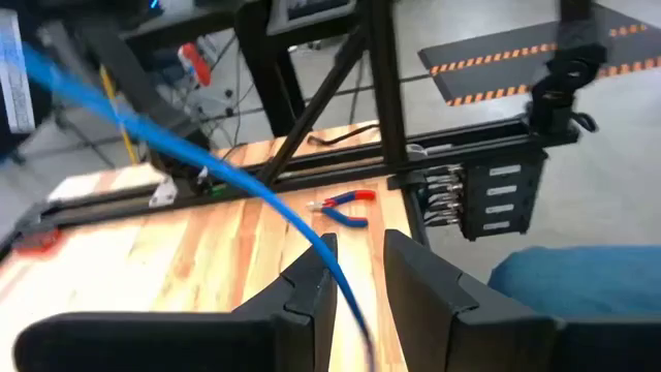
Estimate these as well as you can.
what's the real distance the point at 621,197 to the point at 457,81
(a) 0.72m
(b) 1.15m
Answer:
(b) 1.15m
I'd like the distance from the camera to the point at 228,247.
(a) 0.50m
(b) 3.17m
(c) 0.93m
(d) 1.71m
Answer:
(a) 0.50m
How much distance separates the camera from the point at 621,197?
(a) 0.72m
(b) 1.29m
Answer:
(b) 1.29m
